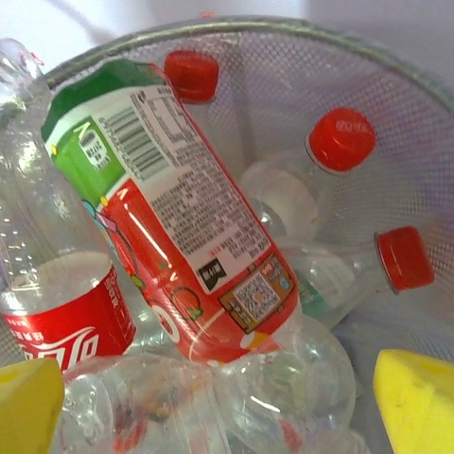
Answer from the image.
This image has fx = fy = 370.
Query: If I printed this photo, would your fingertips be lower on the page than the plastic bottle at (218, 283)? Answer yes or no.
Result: Yes.
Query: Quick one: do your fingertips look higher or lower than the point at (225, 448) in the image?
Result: Higher.
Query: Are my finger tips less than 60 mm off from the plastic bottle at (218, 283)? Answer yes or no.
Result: Yes.
